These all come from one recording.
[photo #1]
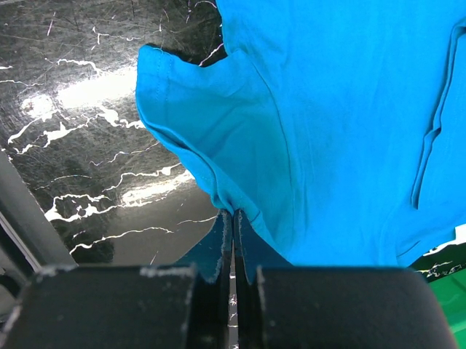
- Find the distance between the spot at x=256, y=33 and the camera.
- 19.1 centimeters
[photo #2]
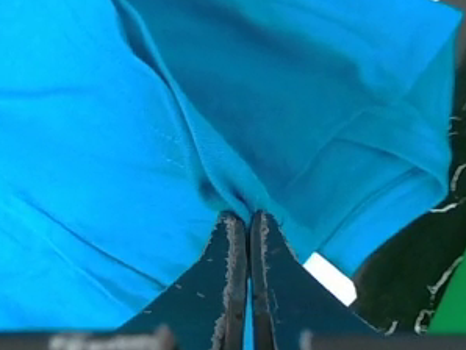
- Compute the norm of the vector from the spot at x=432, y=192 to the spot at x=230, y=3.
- 13.5 centimeters
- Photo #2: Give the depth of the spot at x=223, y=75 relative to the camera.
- 27.5 centimeters
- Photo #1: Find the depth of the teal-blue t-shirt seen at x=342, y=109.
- 22.9 centimeters
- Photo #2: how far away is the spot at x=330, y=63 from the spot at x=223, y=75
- 4.9 centimeters
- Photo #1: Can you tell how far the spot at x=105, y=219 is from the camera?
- 23.4 centimeters
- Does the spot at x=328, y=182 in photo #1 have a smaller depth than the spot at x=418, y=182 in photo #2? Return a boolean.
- true
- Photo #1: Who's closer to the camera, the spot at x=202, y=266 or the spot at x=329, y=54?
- the spot at x=202, y=266
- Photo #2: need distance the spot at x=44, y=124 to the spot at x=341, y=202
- 14.2 centimeters
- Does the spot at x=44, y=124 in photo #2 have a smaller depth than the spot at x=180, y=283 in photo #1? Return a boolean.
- false
